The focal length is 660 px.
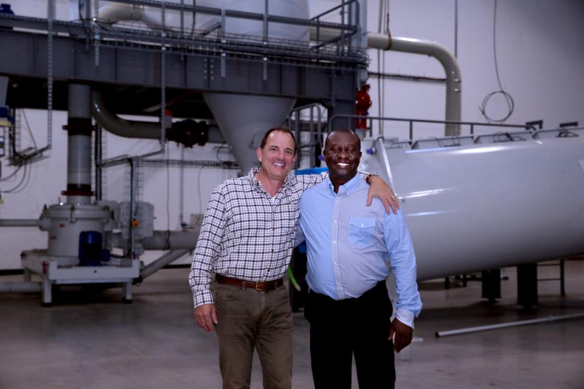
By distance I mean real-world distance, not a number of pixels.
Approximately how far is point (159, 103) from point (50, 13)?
10.6 feet

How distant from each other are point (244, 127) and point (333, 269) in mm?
6188

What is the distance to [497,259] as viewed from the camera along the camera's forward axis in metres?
7.14

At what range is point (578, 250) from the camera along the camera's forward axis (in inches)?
301

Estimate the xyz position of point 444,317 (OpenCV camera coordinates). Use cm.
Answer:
(182, 147, 781)

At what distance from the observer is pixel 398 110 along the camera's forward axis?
15.7 metres

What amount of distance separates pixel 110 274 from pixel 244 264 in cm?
634

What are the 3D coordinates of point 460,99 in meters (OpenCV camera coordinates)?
(3.10, -1.74, 12.09)

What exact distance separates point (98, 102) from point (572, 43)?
1329cm

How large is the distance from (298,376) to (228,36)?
4.85 metres

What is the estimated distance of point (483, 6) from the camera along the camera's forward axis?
16562 millimetres

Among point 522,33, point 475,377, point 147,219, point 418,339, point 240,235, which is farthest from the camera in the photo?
point 522,33

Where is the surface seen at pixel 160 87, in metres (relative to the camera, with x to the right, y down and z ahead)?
(-1.62, -1.33, 8.12)

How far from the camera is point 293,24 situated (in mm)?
8672

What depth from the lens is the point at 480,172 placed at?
6.91 m

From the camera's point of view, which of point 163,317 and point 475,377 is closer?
point 475,377

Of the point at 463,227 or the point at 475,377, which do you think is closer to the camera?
the point at 475,377

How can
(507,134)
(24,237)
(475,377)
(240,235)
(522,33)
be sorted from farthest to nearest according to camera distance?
(522,33) → (24,237) → (507,134) → (475,377) → (240,235)

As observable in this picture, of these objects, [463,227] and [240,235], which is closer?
[240,235]

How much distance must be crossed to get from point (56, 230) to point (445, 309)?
537 centimetres

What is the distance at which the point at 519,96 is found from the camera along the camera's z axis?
17.0m

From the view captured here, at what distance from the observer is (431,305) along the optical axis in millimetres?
8773

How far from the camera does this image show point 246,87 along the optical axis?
8.48 m
